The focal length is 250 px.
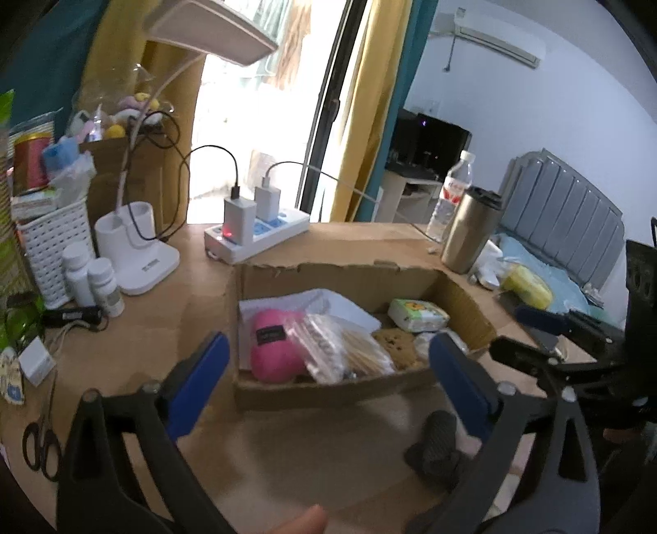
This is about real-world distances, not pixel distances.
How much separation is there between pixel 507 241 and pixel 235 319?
1887 millimetres

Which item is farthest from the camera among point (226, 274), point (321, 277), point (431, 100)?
point (431, 100)

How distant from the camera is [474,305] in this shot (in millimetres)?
260

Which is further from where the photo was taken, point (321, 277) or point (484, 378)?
point (321, 277)

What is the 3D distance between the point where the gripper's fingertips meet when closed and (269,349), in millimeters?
84

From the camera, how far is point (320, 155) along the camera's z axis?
120.5cm

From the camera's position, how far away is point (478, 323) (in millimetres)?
247

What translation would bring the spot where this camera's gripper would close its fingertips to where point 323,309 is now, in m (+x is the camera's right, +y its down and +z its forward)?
(-0.002, 0.009, 0.116)

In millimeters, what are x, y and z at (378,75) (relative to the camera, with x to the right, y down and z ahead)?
(204, -742, 760)

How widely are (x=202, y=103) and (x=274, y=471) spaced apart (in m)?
1.937

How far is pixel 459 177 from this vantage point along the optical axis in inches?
18.47

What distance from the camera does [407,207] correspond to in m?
1.469

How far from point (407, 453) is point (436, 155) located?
75.68 inches

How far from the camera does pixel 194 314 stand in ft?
0.807

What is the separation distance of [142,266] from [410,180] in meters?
1.292

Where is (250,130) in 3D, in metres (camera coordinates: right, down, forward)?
(-0.528, -0.938, 1.514)

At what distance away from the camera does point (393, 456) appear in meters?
0.165

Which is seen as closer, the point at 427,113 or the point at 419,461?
the point at 419,461

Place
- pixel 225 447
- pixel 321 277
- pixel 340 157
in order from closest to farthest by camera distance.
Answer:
pixel 225 447
pixel 321 277
pixel 340 157

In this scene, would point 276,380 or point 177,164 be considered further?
point 177,164

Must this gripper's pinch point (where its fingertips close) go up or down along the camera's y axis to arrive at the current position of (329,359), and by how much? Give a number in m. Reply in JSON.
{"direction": "down", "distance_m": 0.032}

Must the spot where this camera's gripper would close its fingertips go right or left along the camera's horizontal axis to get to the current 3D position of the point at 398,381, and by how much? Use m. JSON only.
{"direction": "right", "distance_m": 0.058}

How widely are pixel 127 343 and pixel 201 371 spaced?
0.611 feet

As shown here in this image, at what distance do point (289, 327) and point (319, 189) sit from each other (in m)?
1.220

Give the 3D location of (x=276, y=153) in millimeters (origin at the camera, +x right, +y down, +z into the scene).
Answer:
(-364, -829, 1704)

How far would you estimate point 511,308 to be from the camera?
1.249ft

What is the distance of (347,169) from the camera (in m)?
0.983
